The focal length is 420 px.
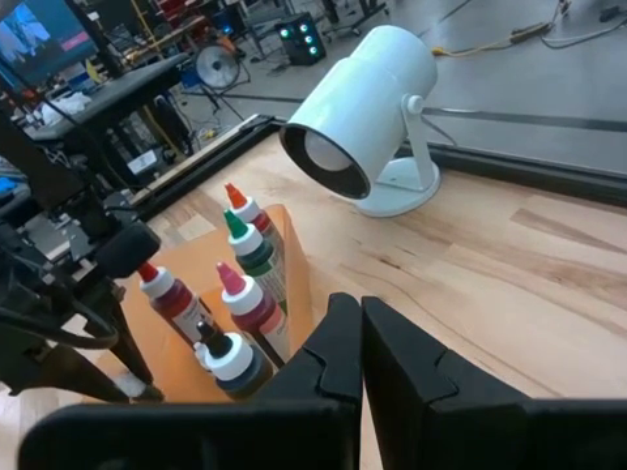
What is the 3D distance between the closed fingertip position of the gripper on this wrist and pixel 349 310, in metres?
0.015

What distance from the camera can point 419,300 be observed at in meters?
0.361

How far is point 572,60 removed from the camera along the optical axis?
2.465 metres

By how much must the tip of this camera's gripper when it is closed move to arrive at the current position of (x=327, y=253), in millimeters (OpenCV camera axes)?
(3, 1, 360)

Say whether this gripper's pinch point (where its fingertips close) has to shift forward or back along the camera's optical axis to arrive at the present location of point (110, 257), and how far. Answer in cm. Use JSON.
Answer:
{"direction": "forward", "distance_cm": 19.1}

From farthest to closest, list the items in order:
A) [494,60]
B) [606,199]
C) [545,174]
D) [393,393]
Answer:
[494,60] → [545,174] → [606,199] → [393,393]

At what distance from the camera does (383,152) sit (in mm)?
408

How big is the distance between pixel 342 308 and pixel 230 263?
0.400 m

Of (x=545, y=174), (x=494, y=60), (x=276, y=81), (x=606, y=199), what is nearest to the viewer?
(x=606, y=199)

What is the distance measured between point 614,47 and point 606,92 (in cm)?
50.9

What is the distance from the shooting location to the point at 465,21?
3672 mm

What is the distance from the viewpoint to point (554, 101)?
2.213 m

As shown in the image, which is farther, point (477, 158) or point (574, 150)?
point (574, 150)

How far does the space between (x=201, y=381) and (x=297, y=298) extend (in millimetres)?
129

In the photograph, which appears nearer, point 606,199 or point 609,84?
point 606,199

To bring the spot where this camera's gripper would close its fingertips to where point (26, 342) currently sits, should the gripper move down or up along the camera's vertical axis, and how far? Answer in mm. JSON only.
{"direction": "down", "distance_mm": 46}

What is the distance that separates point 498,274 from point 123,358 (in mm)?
306

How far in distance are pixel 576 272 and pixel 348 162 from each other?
22.0cm

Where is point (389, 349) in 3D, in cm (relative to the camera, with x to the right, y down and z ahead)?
(1.4, 2.0, 7.5)

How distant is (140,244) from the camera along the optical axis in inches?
12.07

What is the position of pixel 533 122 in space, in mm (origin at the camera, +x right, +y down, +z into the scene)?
(1123, -576, 2147)

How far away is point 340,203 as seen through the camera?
0.539 meters

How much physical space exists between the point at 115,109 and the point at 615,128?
2015 mm

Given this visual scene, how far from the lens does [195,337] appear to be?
40.5 cm

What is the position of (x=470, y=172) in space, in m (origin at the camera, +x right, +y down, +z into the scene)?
(0.175, -0.069, 0.469)

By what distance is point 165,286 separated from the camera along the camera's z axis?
376 millimetres
